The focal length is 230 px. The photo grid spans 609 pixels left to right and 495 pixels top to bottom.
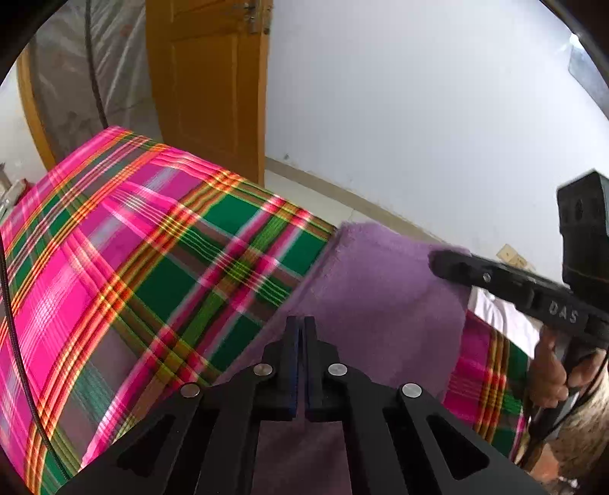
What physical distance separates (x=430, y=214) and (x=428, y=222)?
60 millimetres

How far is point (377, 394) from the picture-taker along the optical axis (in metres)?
0.063

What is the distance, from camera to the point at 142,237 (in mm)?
161

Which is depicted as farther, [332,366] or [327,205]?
[327,205]

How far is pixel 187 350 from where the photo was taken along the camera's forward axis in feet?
0.400

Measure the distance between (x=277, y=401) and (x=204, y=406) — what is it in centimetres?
2.4

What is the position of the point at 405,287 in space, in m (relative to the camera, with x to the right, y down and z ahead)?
(0.066, 0.016, 0.140)

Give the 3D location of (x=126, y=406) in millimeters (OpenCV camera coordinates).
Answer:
(-109, 89, 94)

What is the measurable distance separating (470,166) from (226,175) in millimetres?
946

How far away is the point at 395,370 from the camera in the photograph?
4.64 inches

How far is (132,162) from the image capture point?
0.720 ft

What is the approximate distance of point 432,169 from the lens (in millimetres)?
832

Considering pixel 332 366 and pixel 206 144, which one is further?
pixel 206 144

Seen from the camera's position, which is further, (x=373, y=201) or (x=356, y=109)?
(x=373, y=201)

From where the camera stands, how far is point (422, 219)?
105.8 centimetres

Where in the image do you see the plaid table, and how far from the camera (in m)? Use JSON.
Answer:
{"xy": [125, 267], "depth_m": 0.145}

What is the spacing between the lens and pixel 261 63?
0.581 metres

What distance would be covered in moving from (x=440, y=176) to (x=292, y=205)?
929mm
